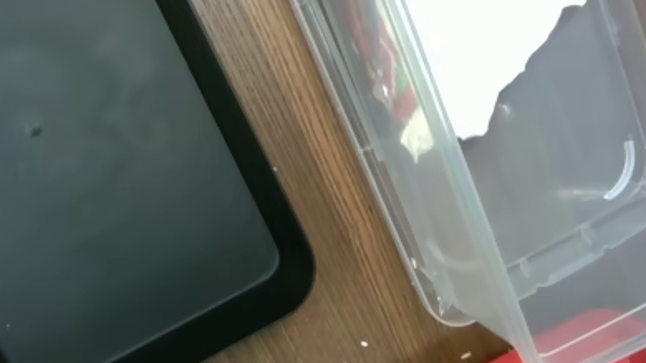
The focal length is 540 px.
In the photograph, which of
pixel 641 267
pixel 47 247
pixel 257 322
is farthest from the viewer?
pixel 641 267

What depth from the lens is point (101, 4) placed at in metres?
0.267

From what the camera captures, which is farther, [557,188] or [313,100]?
[557,188]

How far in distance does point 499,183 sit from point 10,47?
0.903 feet

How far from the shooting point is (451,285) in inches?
12.17

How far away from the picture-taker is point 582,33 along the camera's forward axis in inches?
13.33

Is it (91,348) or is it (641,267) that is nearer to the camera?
(91,348)

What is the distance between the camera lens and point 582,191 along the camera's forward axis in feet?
1.119

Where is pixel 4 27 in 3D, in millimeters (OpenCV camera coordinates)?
(-157, -76, 255)

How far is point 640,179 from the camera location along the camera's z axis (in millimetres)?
351

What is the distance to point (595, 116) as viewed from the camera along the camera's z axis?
34.3 centimetres

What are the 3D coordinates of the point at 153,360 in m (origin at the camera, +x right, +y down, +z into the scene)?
(-0.090, 0.095, 0.275)

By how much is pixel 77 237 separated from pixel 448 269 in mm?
199

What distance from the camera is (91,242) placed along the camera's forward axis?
26.7 cm

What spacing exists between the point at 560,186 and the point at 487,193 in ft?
0.161

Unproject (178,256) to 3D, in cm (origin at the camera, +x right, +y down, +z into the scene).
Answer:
(-7.7, 3.9, 27.9)

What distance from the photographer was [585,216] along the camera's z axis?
0.342 meters

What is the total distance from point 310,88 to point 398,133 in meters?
0.054

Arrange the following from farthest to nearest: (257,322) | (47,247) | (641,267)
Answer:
1. (641,267)
2. (257,322)
3. (47,247)

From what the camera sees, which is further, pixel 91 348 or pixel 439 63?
pixel 439 63

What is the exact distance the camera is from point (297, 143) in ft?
0.974

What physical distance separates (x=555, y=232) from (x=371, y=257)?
0.117 m

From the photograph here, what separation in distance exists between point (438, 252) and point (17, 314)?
0.742 feet
